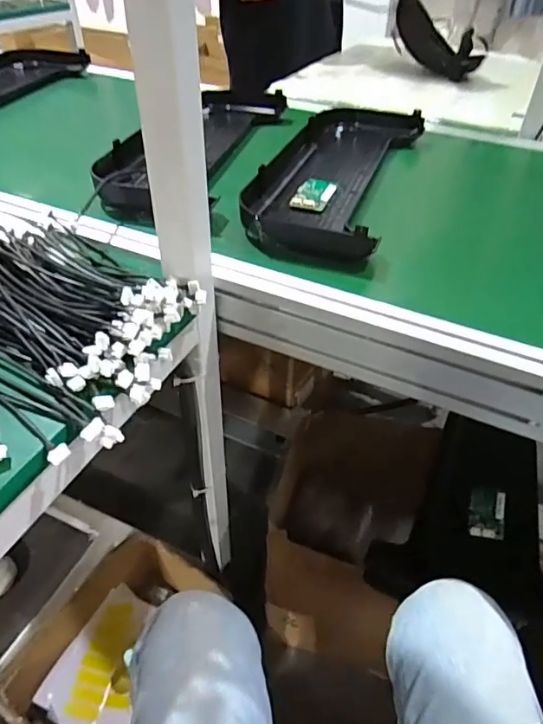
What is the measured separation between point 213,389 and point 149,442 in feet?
2.442

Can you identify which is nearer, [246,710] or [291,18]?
[246,710]

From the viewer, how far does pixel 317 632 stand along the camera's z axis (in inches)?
37.88

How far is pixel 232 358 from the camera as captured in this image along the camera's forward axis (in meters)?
1.297

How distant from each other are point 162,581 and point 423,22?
4.630 ft

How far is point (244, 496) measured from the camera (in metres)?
1.373

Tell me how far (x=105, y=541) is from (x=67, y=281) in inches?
30.01

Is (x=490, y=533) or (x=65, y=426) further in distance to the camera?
(x=490, y=533)

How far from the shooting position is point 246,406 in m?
1.307

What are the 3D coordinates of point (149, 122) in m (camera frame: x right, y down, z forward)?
(-0.102, -0.201, 0.430)

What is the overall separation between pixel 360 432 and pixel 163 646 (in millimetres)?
748

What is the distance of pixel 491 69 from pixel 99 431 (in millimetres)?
1279

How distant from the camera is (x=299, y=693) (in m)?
0.849

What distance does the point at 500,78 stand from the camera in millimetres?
1189

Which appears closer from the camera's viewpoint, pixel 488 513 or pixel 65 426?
pixel 65 426

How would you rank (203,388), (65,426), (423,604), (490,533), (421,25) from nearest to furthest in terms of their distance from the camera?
(65,426) → (423,604) → (203,388) → (490,533) → (421,25)

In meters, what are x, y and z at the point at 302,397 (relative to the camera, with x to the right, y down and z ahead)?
(0.081, 0.093, 1.302)

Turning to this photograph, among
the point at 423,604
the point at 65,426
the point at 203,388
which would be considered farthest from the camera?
the point at 203,388

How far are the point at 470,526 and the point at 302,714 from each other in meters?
0.387

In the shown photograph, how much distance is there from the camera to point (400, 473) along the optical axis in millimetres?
1123

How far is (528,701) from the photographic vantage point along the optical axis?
0.455 m

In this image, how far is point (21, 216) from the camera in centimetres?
64.1

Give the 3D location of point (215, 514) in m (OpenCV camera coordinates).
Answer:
(-0.093, 0.254, 0.842)
